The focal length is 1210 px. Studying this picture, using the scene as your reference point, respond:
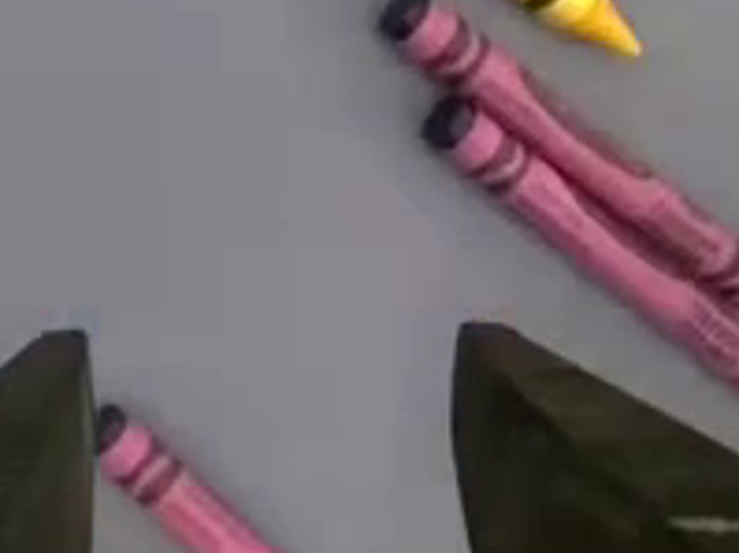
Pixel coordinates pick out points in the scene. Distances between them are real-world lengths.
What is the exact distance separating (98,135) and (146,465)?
0.156ft

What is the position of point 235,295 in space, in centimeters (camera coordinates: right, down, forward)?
(-2.0, 0.3, 17.6)

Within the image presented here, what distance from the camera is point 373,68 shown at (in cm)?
17.6

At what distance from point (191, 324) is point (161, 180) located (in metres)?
0.022

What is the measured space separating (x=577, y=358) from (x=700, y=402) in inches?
0.98

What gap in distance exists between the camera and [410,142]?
181 millimetres

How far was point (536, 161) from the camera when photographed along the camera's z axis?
7.21 inches

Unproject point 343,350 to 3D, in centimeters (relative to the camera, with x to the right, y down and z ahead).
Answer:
(-0.5, 1.1, 18.5)

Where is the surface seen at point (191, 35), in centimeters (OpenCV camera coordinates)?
(-2.5, -3.3, 16.5)

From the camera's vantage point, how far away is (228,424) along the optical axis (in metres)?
0.180

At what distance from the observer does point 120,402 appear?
0.567 feet

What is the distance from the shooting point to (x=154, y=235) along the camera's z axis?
0.169 m

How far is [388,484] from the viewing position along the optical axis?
0.633 feet

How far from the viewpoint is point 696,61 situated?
197mm

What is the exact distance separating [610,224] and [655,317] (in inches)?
0.74

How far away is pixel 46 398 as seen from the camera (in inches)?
3.49
